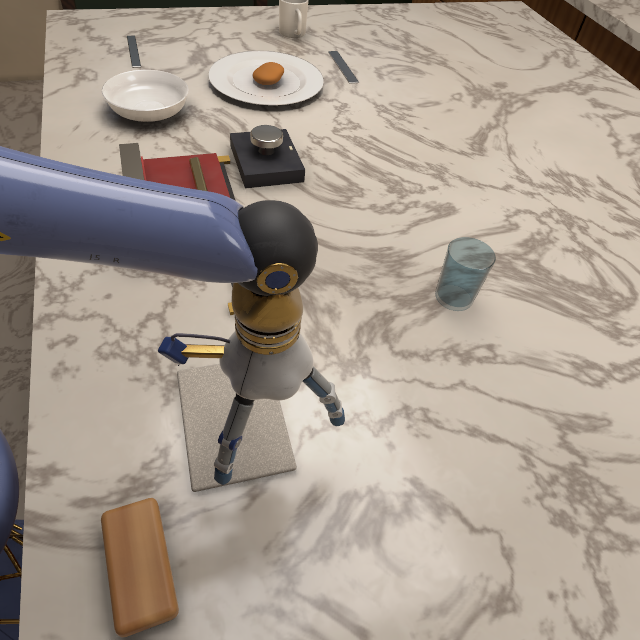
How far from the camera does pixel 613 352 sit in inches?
33.61

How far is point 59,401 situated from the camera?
2.336 feet

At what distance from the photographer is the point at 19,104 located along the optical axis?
9.261 ft

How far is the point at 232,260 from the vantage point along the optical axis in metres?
0.381

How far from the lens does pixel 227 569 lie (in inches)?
23.45

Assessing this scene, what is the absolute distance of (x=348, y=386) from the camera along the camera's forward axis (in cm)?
76.8

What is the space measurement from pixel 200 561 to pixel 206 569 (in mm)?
11

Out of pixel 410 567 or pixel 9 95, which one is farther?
pixel 9 95

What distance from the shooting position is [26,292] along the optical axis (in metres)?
1.997

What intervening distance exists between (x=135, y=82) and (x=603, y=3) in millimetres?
1590

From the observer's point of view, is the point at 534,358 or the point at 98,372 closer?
the point at 98,372

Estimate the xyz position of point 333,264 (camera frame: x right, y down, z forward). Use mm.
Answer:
(23, -96, 929)

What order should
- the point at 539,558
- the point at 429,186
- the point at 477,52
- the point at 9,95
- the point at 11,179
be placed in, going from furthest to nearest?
the point at 9,95, the point at 477,52, the point at 429,186, the point at 539,558, the point at 11,179

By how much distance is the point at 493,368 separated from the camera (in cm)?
81.2

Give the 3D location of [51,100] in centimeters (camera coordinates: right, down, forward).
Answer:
(-59.4, -48.5, 119.3)

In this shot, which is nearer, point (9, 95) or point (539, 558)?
point (539, 558)

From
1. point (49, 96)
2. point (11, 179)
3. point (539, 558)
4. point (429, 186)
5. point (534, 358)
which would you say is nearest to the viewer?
point (11, 179)

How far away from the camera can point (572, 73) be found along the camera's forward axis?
5.007 feet

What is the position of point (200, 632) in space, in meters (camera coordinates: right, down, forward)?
(-0.123, 0.321, 0.554)

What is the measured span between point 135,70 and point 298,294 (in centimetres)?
100.0

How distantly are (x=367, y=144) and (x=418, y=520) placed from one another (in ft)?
2.715

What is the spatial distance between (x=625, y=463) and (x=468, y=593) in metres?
0.297

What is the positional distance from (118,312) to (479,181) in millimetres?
766
